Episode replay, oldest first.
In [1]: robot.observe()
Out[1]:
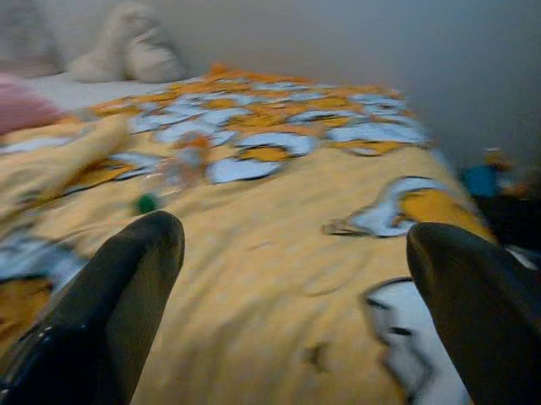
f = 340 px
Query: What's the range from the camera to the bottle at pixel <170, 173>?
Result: ~49.5 cm
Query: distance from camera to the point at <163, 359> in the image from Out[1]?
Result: ~30.2 cm
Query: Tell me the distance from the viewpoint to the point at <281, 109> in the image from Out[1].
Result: ~90.7 cm
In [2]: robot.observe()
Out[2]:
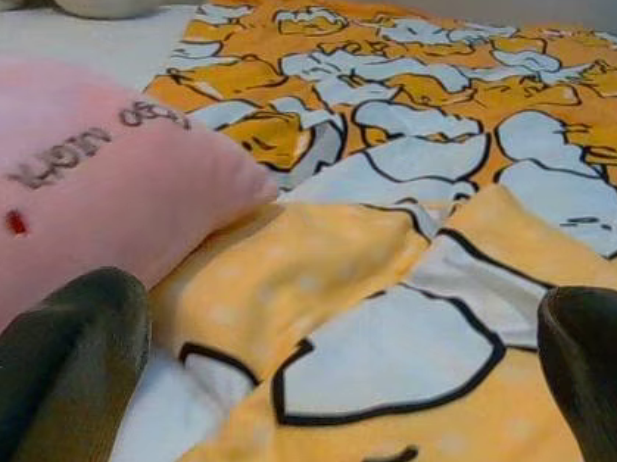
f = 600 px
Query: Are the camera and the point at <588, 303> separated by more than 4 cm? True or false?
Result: true
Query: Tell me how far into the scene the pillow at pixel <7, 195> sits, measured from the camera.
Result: ~23.1 cm
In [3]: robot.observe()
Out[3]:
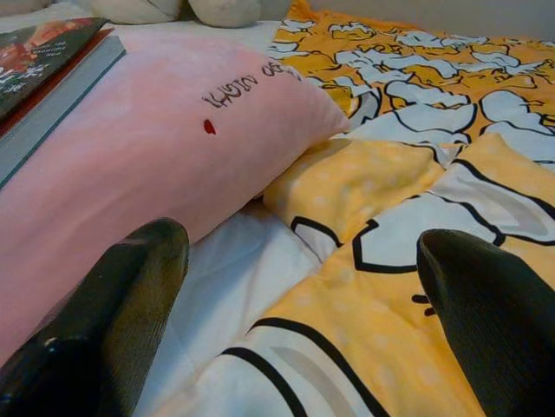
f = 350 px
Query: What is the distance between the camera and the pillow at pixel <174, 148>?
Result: ~19.7 cm
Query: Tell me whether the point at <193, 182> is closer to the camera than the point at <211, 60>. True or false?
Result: true
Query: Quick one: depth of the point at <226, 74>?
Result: ~25.9 cm
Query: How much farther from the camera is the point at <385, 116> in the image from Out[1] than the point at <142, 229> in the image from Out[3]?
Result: 73.9 cm
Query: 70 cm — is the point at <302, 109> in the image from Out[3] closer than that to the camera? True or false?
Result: true
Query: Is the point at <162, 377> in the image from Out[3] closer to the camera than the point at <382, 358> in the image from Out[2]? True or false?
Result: true
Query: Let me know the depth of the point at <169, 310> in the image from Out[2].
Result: ~30.7 cm
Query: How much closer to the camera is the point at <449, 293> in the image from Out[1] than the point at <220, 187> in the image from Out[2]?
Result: 25.0 cm
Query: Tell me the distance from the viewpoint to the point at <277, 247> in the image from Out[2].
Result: ~34.8 cm
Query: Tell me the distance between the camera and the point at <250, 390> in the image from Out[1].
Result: ~29.3 cm
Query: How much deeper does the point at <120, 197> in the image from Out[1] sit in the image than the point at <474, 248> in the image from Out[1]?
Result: ~37.6 cm
